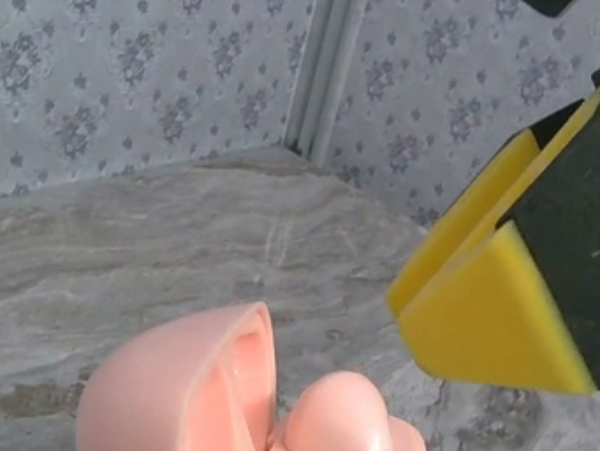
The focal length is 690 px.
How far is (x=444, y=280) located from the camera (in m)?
0.135

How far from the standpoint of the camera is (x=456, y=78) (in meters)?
0.744

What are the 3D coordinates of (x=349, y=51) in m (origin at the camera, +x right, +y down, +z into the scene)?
(0.057, -0.199, 0.823)

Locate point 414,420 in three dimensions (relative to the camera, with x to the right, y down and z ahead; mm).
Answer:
(76, 128, 445)

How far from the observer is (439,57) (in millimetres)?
753

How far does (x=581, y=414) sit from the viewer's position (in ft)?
1.617

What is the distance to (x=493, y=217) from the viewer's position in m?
0.142

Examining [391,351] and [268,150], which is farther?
[268,150]

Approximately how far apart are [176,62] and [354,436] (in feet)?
2.128

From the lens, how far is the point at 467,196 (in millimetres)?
195

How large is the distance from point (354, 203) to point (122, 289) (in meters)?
0.301

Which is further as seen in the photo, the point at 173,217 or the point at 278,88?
the point at 278,88

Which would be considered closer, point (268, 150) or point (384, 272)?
point (384, 272)

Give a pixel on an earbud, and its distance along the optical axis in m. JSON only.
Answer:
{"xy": [336, 413], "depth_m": 0.082}

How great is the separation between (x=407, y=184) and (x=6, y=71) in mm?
440

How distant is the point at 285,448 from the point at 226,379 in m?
0.015

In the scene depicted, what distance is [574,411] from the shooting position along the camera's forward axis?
49.5 centimetres

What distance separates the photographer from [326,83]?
84.1cm
